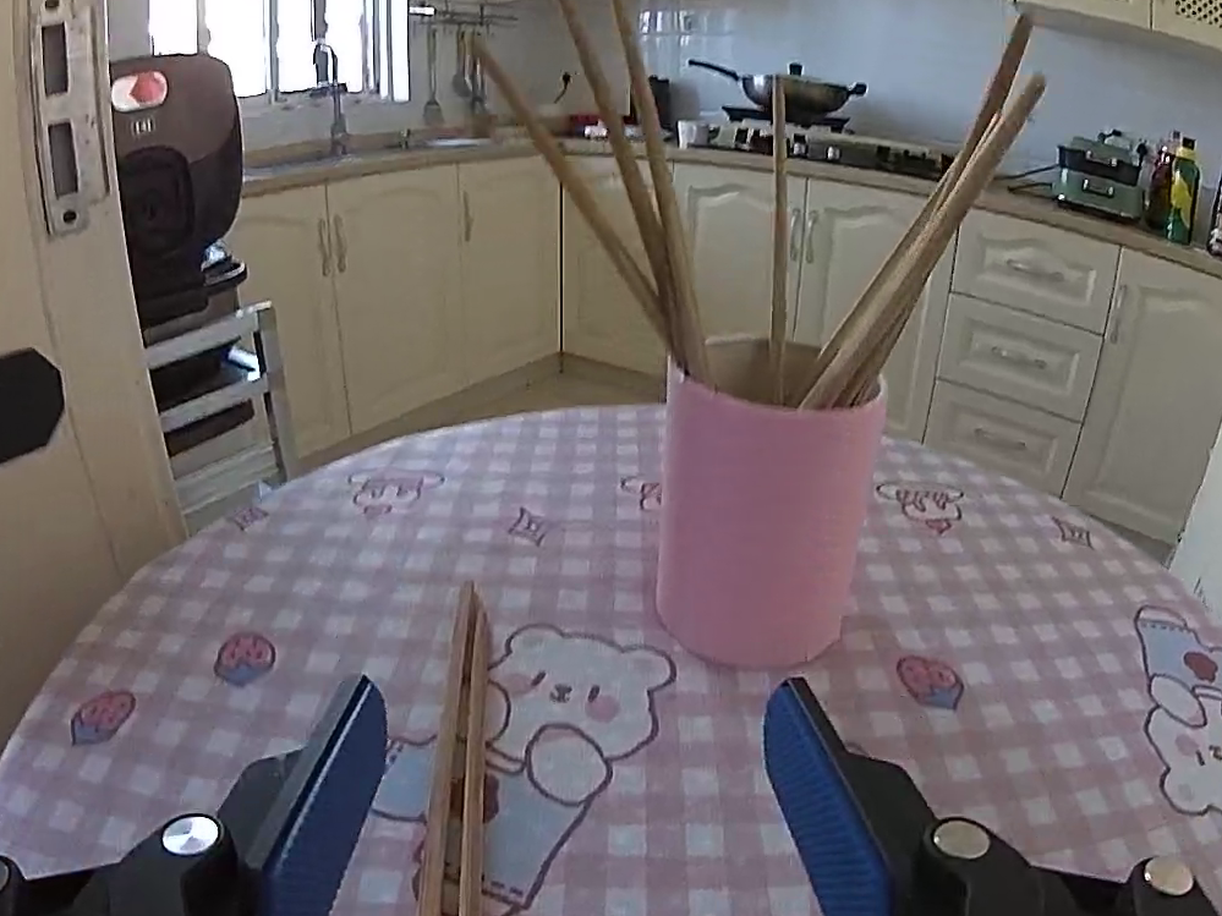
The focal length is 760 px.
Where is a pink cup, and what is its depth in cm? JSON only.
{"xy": [768, 489], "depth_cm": 24.4}
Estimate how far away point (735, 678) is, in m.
0.276
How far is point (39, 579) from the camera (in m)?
0.359
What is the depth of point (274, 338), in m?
0.924
